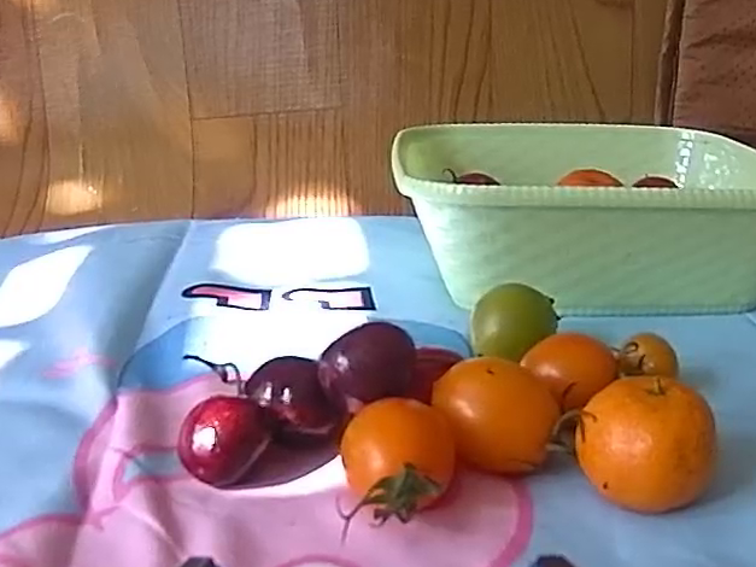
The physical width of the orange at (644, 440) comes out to 1.4 inches.
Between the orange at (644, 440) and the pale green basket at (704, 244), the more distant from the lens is the pale green basket.
